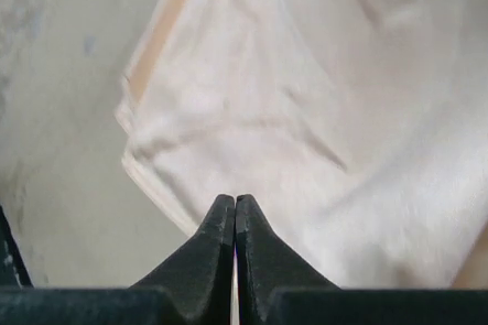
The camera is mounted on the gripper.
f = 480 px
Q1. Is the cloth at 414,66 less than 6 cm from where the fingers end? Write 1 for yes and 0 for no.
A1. 0

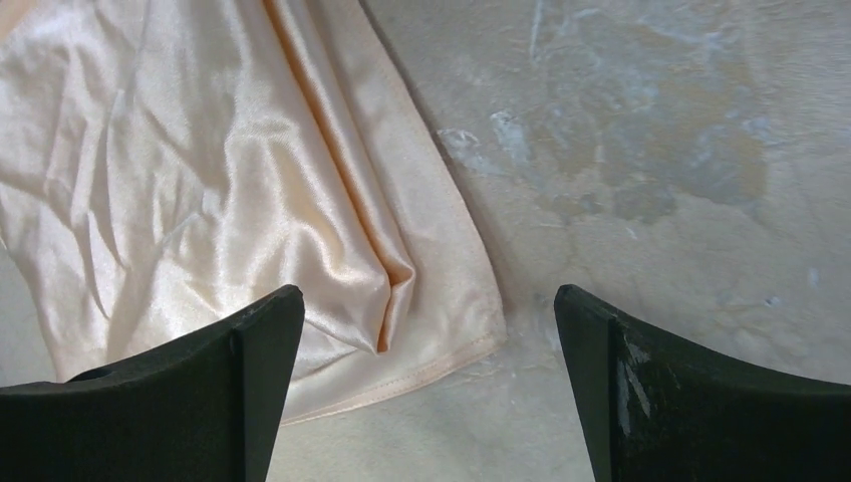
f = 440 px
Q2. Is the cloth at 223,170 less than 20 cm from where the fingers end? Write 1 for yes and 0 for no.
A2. 1

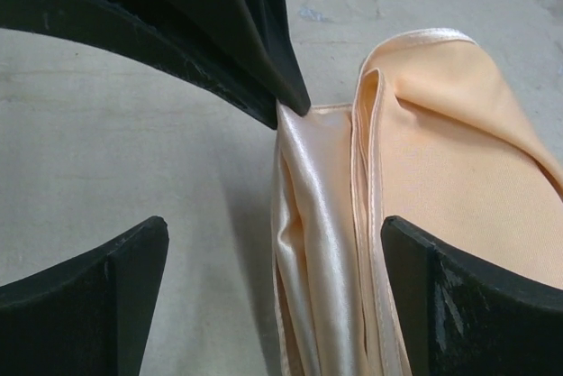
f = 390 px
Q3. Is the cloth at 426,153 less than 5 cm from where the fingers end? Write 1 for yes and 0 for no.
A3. 0

